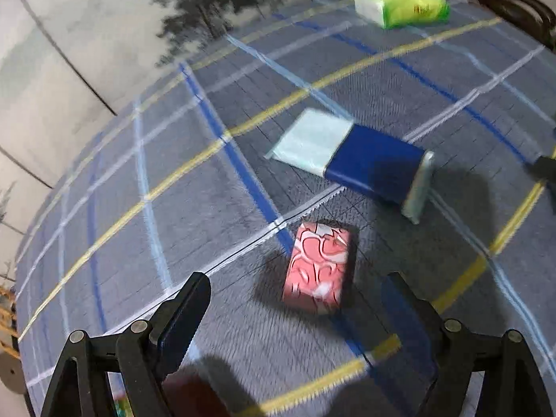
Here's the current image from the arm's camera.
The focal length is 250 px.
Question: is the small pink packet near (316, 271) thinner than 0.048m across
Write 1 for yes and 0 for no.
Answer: 1

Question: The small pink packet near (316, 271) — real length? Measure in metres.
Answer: 0.050m

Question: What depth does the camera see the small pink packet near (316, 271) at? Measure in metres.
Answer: 0.130m

